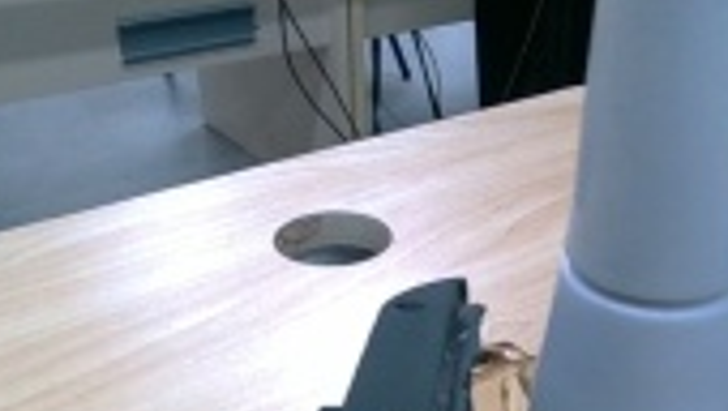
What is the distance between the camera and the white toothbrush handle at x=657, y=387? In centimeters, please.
Approximately 8.1 cm.
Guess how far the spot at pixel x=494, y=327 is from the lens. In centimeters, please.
Approximately 33.6 cm.
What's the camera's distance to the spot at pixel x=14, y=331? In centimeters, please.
Approximately 34.5 cm.
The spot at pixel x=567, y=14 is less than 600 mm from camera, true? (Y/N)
N.
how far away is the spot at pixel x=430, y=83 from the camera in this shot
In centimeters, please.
Approximately 189.2 cm.
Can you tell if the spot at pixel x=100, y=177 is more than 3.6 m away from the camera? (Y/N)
N.
